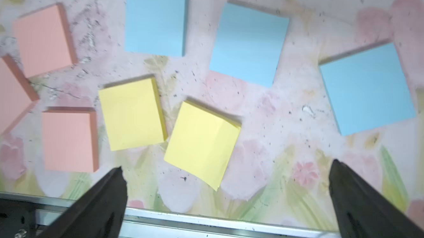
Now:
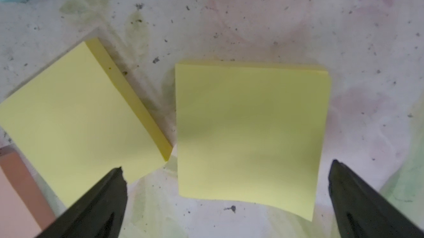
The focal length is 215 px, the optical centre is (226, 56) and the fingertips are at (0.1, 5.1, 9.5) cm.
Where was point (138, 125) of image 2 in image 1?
[158, 120]
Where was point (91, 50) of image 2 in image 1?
[152, 82]
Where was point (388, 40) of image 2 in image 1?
[270, 124]
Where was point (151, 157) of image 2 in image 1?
[158, 136]
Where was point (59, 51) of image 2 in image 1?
[136, 75]
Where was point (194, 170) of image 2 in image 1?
[174, 150]
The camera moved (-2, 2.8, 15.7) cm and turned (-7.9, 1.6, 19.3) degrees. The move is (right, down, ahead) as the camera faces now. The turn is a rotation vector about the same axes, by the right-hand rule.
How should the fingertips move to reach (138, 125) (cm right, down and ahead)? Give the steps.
Same point in image 1: (158, 120)
Lens distortion: small, but non-square pixels can throw off triangulation
Estimated depth ~ 12.0 cm
Right of the camera ~ -4.9 cm
Down from the camera ~ 3.6 cm
From the fingertips = (right, down, depth) - fingertips = (-4.9, 3.6, 12.0) - (0.1, 5.1, 9.5) = (-5.0, -1.5, 2.5) cm
Between the fingers? no
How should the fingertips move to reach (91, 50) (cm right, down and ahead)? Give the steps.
Same point in image 1: (152, 82)
Lens distortion: small
Corrected for the turn = (152, 82) rotated by (7.9, -1.6, -19.3) degrees = (154, 77)
Disparity in x = 154 - 91 = 63 px
Pixels from centre = 154 - 226 = -72 px
Depth = (focal length * move right - pixels from centre * move ahead) / disparity = (215 * (-2) - (-72) * 15.7) / 63 = (-430 - (-1130.4)) / 63 = 700.4 / 63 = 11.1 cm
Right of the camera = (x - centre x) * depth / focal length = (91 - 226) * 11.1 / 215 = -7.0 cm
Down from the camera = (y - centre y) * depth / focal length = (50 - 56) * 11.1 / 215 = -0.3 cm
From the fingertips = (right, down, depth) - fingertips = (-7.0, -0.3, 11.1) - (0.1, 5.1, 9.5) = (-7.1, -5.4, 1.6) cm
Between the fingers? no
